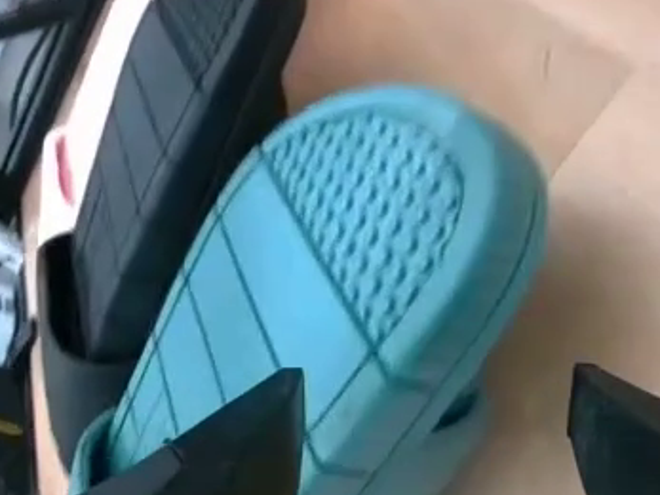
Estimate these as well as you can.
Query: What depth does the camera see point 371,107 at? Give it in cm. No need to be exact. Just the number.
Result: 15
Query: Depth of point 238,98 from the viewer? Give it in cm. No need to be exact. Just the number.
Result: 20
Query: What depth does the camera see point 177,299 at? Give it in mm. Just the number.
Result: 199
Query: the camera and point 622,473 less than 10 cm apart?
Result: Yes
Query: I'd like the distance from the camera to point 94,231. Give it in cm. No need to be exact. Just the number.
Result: 27
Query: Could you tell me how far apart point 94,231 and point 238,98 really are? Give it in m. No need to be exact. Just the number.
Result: 0.11
